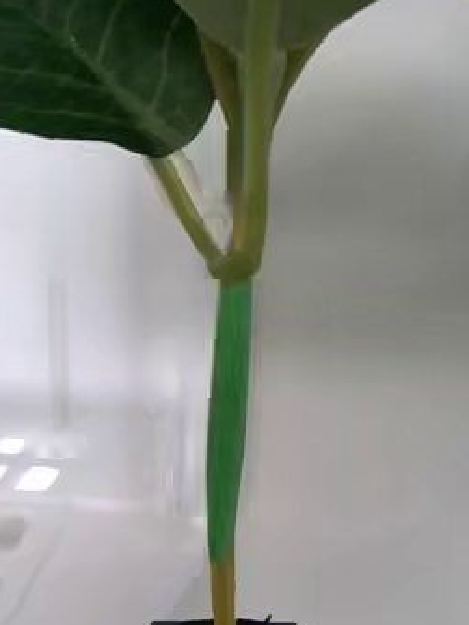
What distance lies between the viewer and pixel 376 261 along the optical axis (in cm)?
30.4

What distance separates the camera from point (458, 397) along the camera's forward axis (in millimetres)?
319

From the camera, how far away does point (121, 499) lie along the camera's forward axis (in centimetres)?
33.3

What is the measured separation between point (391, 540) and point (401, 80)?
203mm

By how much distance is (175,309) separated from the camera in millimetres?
309

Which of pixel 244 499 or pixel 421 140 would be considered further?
pixel 244 499

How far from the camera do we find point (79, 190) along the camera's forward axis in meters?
0.296

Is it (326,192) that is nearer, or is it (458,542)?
(326,192)

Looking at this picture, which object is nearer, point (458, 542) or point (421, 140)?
point (421, 140)

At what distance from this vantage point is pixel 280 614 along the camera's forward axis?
349mm

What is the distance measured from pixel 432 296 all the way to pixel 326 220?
0.056 m

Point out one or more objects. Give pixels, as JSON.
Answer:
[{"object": "blue hydrangea stem", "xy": [229, 430]}]

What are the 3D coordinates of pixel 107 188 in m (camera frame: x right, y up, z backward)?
(-0.052, 0.051, -0.296)

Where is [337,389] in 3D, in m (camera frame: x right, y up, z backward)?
(0.045, -0.033, -0.319)

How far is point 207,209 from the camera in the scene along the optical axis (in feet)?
0.975

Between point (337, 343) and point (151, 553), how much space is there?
0.422 feet

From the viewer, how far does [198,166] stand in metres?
0.292
